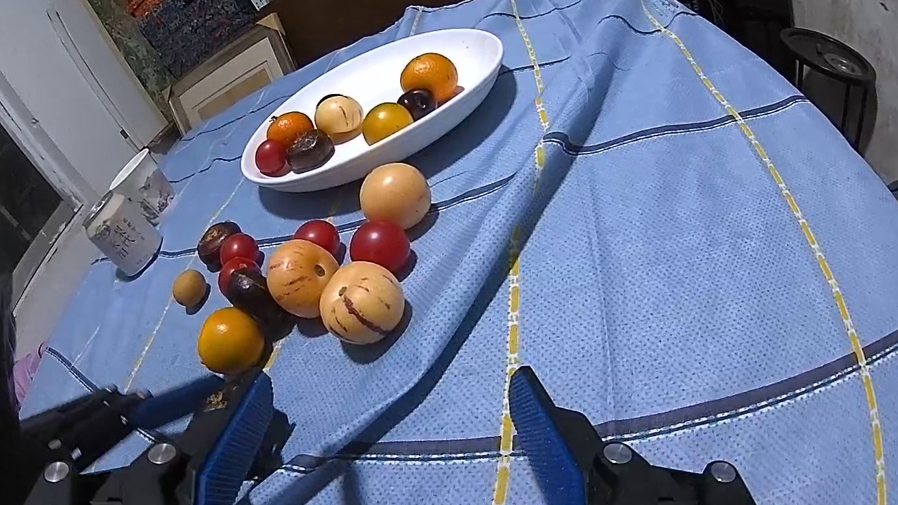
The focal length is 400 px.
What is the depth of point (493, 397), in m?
0.149
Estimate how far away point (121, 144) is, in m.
1.322
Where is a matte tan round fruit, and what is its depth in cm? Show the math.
Location: (395, 192)
Opposite edges: (361, 186), (430, 202)
Size in pixels = √((430 - 361)² + (202 - 186)²) = 71 px
True size ≈ 4.0 cm
Distance = focal length × true size / size in pixels = 400 × 4.0 / 71 = 22.5 cm
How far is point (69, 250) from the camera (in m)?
1.129
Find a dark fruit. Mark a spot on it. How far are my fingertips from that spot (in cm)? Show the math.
Where the fingertips would meet: pixel (395, 379), depth ≈ 12.9 cm
Dark fruit: pixel (312, 148), depth ≈ 31.8 cm
Forward = object depth - fingertip depth = 31.8 - 12.9 = 18.9 cm
Right of the fingertips ≈ -6.8 cm
Down from the fingertips ≈ -13.8 cm
Total distance = √(forward² + right² + down²) = √(18.9² + (-6.8)² + (-13.8)²) = 24.4 cm
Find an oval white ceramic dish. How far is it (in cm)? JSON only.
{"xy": [369, 78], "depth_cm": 41.5}
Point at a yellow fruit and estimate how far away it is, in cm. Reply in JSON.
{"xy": [229, 336], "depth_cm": 20.1}
